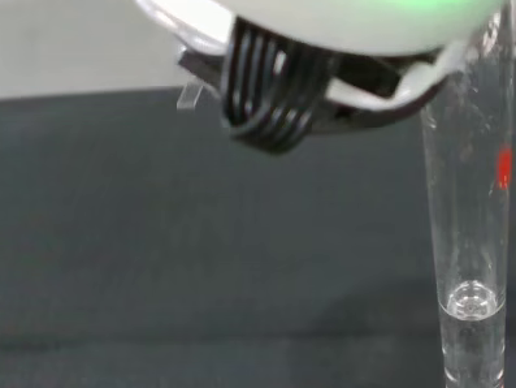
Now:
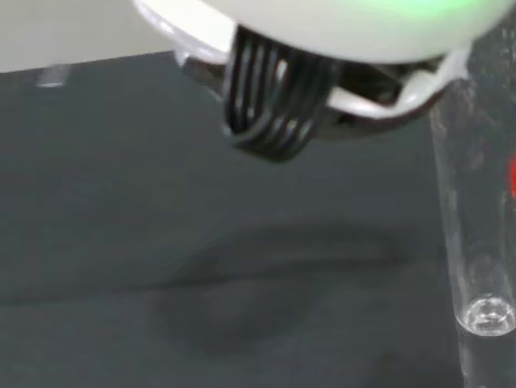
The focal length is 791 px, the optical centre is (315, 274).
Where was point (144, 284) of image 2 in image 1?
[274, 330]
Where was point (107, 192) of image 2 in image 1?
[237, 224]
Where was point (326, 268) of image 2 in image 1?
hidden
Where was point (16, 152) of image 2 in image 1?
[146, 174]
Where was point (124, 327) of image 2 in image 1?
[251, 377]
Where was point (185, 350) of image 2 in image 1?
out of view
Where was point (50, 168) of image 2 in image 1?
[179, 194]
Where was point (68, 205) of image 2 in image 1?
[196, 235]
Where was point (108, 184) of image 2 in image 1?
[239, 216]
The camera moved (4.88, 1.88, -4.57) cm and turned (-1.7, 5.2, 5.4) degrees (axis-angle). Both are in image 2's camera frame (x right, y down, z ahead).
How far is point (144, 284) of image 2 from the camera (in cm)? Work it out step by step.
Same point in image 1: (274, 330)
Lens distortion: small
Without the rotation = (274, 330) rotated by (1.7, -5.2, -5.4) degrees = (206, 314)
Parallax in x = 206 − 144 = 62 px
Pixels from centre = 206 − 315 = -109 px
Depth = (focal length × move right − pixels from centre × move ahead) / parallax = (791 × 4.88 − (-109) × (-4.57)) / 62 = (3860.08 − 498.13) / 62 = 3361.95 / 62 = 54.2 cm
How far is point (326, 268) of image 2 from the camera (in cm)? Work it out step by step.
Same point in image 1: hidden, so can't triangulate
Depth by eye ≈ 54.0 cm
